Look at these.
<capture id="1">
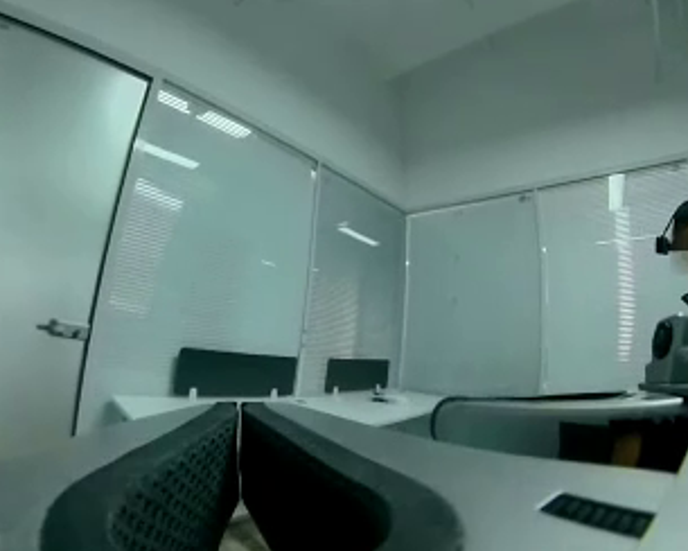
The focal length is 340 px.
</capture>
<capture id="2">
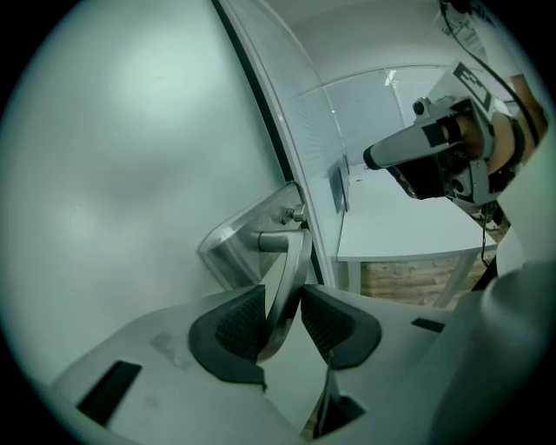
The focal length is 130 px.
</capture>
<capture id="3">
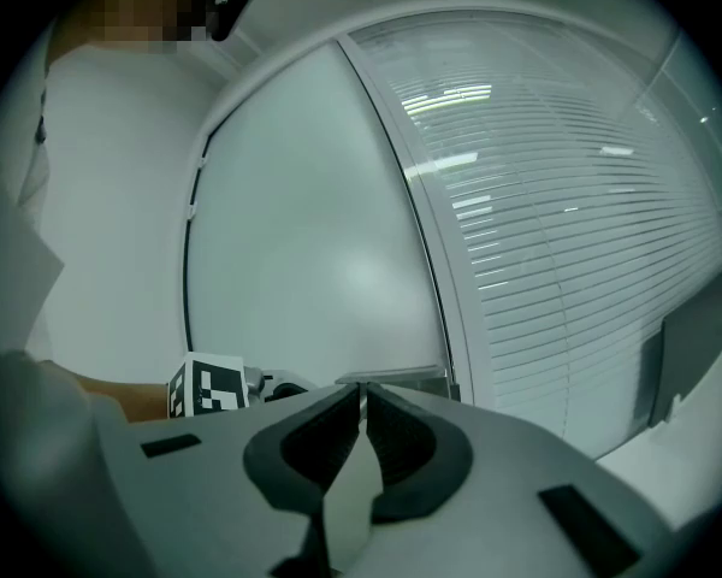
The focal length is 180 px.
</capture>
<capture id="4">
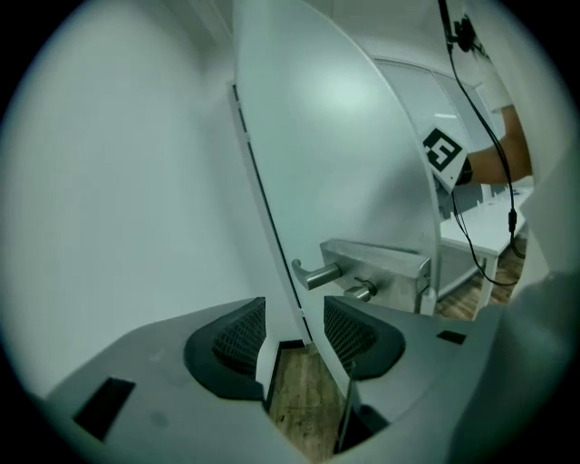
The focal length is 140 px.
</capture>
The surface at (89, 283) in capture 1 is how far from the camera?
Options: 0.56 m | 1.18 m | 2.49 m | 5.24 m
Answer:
1.18 m
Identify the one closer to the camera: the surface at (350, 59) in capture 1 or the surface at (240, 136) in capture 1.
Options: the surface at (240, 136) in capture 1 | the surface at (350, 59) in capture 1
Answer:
the surface at (240, 136) in capture 1
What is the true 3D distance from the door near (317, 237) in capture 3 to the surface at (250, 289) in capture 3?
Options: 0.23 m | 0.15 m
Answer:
0.23 m
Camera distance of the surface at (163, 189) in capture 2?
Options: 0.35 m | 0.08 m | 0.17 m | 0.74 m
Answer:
0.08 m
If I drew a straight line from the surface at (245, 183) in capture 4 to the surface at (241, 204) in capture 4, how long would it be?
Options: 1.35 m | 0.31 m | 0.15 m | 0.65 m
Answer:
0.15 m
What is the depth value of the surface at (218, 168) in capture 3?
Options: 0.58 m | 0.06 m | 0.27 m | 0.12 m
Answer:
0.58 m
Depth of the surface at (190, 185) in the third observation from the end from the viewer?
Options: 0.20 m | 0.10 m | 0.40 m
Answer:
0.10 m
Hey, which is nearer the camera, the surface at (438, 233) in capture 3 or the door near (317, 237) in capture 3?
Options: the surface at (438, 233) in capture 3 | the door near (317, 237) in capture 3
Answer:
the surface at (438, 233) in capture 3
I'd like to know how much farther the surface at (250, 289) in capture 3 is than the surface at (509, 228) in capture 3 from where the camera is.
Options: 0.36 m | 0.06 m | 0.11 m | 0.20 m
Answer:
0.20 m
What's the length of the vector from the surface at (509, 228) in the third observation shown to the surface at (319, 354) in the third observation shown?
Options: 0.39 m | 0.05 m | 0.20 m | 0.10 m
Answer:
0.39 m
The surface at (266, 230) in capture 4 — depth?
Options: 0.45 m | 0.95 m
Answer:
0.95 m
